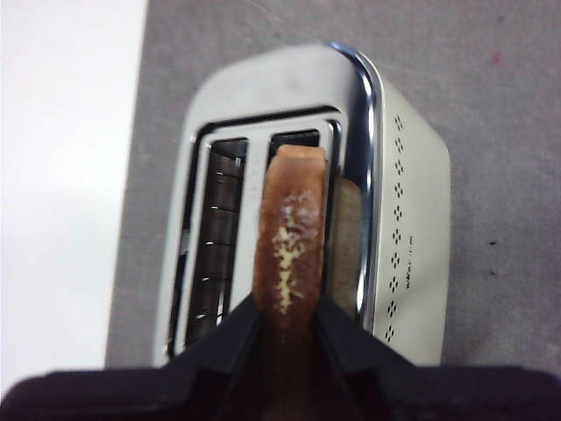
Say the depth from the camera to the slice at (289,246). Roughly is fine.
roughly 10 cm
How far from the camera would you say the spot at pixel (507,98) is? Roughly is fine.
roughly 34 cm
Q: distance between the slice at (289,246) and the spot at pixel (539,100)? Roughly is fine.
roughly 32 cm
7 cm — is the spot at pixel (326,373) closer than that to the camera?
nope
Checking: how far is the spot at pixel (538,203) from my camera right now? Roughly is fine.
roughly 32 cm
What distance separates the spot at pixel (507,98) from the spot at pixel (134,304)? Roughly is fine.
roughly 54 cm
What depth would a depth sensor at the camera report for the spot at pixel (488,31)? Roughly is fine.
roughly 36 cm
